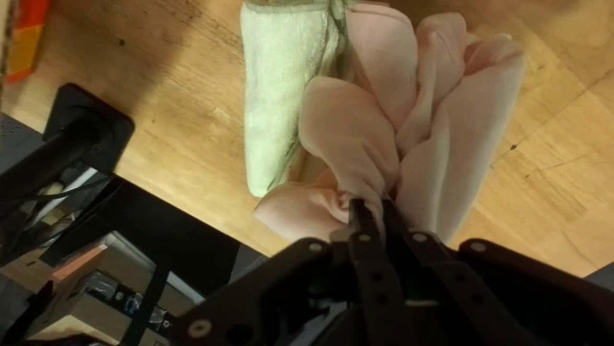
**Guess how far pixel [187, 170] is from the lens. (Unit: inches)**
15.8 inches

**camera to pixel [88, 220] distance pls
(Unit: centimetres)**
105.0 centimetres

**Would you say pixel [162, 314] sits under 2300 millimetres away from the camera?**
Yes

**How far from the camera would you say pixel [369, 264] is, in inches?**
4.1 inches

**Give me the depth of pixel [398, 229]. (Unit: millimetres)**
138 millimetres

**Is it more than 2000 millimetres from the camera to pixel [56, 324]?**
No

